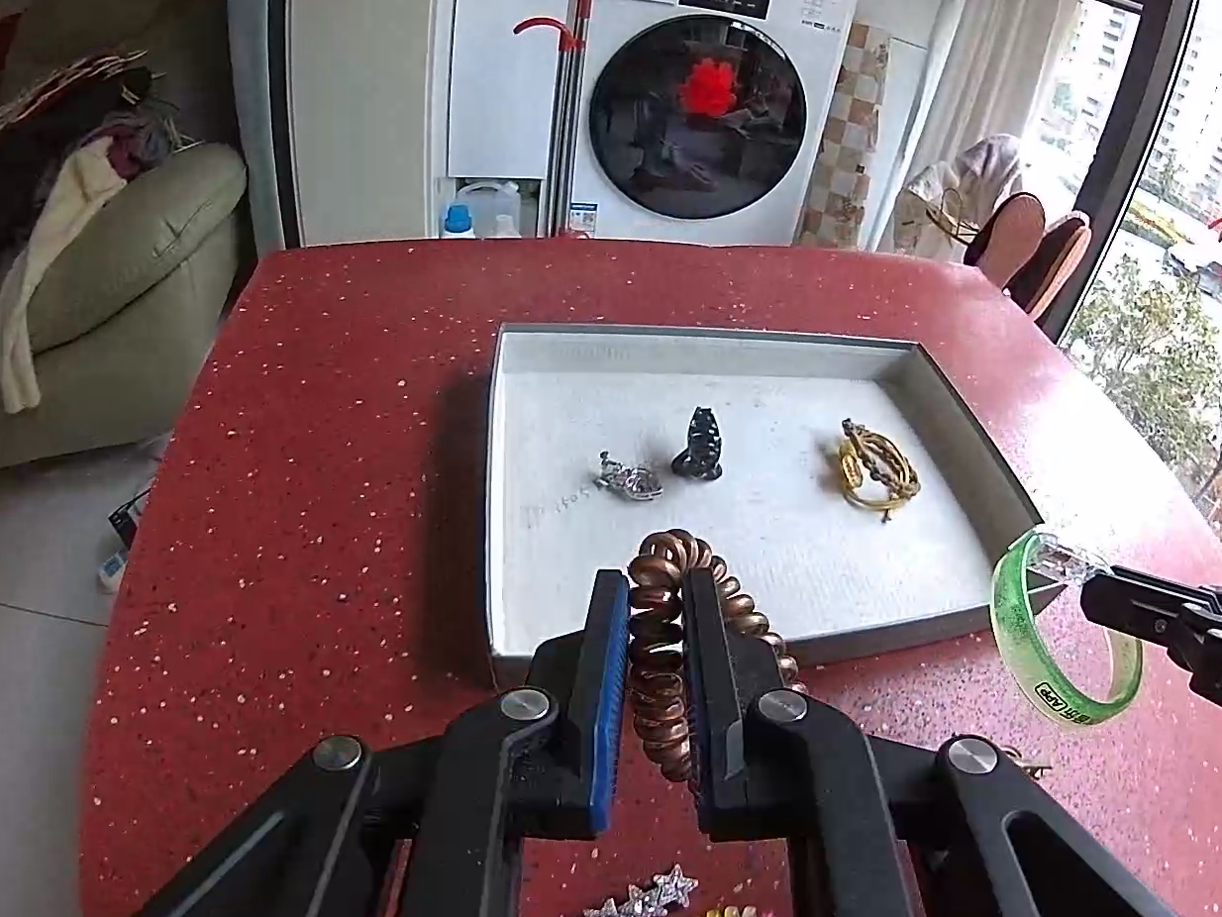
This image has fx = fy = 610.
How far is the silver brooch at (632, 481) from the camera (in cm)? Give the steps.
Physical span: about 3.8 cm
Edges: (593, 466), (661, 493)
Span in pixels = sqrt((661 - 593)^2 + (493 - 466)^2) = 73 px
Depth = focal length * physical span / span in pixels = 610 * 3.8 / 73 = 31.8 cm
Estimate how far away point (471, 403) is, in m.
0.35
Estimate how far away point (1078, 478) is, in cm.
38.7
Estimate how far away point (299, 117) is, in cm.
83.0
